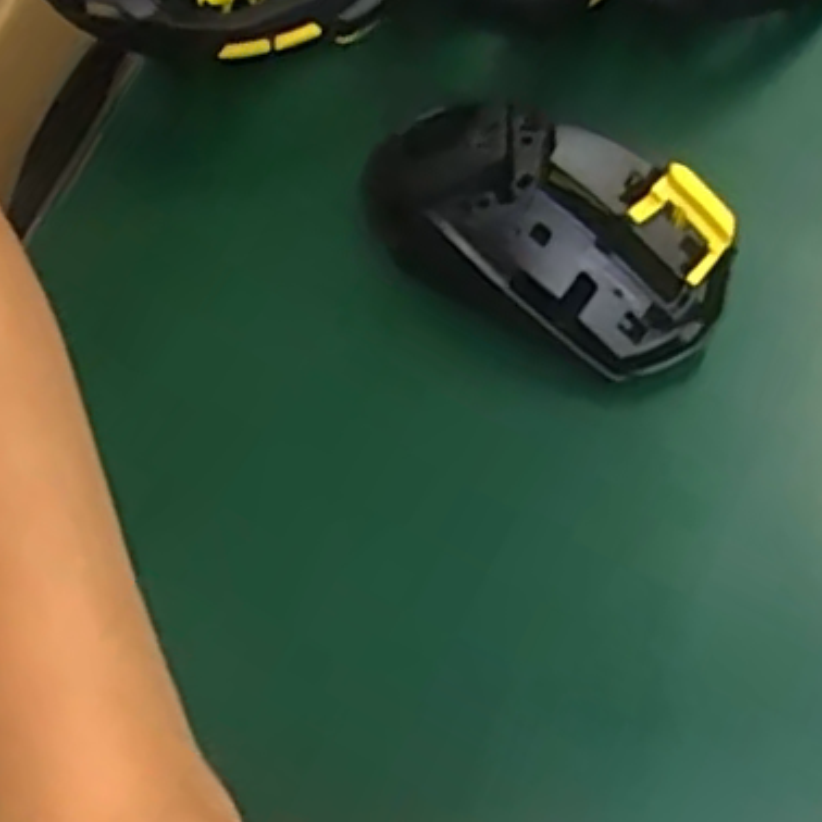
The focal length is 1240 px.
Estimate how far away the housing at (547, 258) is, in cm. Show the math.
Edges: (385, 138), (721, 314)
Actual size ≈ 11.2 cm
Apparent size = sqrt((721 - 385)^2 + (314 - 138)^2) = 379 px
Depth = focal length * actual size / apparent size = 1240 * 11.2 / 379 = 36.6 cm
